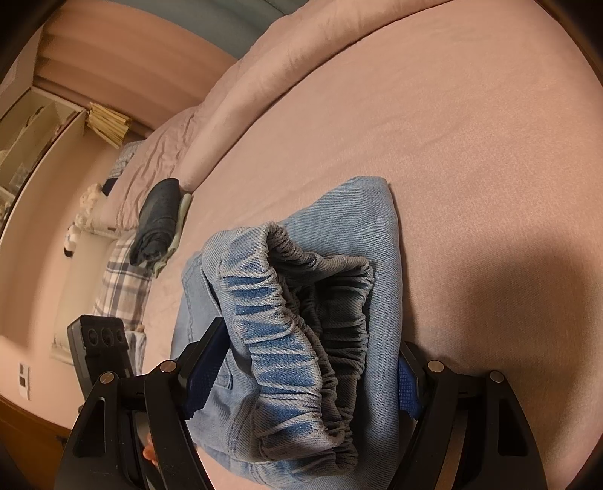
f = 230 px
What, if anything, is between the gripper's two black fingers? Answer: a folded denim garment
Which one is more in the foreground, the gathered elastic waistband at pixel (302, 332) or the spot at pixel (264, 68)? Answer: the gathered elastic waistband
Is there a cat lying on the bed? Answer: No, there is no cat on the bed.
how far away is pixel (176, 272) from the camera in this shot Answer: 0.420 m
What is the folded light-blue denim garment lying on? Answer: a pink bed sheet
